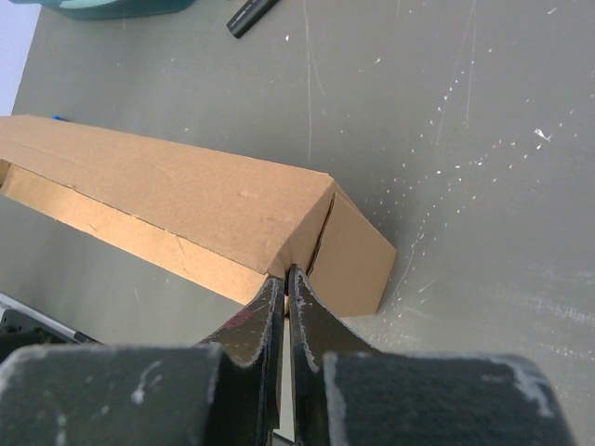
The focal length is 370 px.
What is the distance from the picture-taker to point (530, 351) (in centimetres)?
27.1

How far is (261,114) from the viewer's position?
40.4 centimetres

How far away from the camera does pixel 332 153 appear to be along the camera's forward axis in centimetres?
36.2

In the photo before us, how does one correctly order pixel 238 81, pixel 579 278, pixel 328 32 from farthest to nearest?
pixel 238 81 > pixel 328 32 > pixel 579 278

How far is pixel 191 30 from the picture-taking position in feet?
1.539

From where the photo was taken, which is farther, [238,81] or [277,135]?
[238,81]

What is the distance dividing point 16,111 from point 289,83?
1.720 feet

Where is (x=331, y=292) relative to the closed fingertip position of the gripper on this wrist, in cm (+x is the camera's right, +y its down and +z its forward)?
(2.3, 1.7, 5.5)

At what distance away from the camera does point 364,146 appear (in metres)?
0.349

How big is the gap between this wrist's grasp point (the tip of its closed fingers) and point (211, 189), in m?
0.064

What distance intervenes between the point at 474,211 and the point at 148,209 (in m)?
0.252

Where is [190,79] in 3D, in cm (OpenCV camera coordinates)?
(-13.5, -18.5, 45.7)

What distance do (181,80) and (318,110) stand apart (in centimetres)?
20.3

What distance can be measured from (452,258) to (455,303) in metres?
0.037

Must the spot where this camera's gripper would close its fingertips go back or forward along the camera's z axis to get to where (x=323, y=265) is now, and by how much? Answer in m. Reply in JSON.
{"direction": "forward", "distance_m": 0.032}

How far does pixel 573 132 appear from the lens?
27.9 centimetres

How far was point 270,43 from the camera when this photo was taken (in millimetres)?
413

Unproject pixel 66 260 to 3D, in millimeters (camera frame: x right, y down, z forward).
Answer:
(-325, 48, 508)

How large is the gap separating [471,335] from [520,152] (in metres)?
0.153

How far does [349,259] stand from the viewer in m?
0.214

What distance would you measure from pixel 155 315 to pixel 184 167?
0.284m

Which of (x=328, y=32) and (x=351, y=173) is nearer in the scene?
(x=351, y=173)

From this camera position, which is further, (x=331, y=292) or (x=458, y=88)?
(x=458, y=88)

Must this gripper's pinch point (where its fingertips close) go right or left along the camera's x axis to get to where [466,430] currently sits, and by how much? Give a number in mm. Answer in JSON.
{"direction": "right", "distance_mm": 17}

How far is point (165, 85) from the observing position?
0.475m

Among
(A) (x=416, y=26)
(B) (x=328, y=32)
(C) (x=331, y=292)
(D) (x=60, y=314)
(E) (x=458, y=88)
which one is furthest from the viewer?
(D) (x=60, y=314)

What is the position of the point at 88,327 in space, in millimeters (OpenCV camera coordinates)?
(-272, 132, 470)
